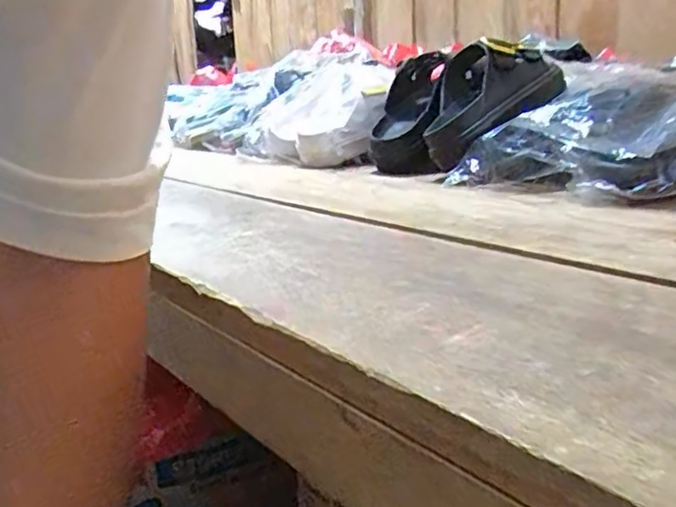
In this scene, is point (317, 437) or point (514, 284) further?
point (514, 284)

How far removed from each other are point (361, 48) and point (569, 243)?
69.7 centimetres

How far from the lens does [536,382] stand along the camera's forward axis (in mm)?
226

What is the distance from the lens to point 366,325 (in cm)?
28.8

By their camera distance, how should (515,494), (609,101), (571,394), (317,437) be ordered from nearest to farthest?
(515,494) → (571,394) → (317,437) → (609,101)

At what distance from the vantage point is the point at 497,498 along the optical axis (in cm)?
19.8

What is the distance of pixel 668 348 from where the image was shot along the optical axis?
0.790ft

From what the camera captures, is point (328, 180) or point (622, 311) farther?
point (328, 180)

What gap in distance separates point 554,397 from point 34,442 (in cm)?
22.3

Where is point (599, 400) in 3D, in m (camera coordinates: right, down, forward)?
(0.092, 0.052, 0.211)

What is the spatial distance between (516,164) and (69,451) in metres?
0.46

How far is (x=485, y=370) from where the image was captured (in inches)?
9.32

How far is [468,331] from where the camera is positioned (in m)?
0.27

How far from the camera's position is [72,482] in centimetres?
27.6

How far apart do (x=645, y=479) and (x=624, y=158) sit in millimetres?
387

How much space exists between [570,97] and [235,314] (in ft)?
1.65

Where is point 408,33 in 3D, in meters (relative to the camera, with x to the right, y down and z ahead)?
(0.242, -0.752, 2.054)

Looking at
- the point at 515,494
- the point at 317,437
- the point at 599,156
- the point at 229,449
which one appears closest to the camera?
the point at 515,494

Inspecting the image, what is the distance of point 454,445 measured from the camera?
209 mm

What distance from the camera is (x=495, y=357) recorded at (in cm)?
24.6

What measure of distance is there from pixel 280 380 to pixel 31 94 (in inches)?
6.49

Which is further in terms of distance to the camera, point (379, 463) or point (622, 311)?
point (622, 311)

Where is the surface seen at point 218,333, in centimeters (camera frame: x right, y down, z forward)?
(-6.7, 4.4, 33.5)
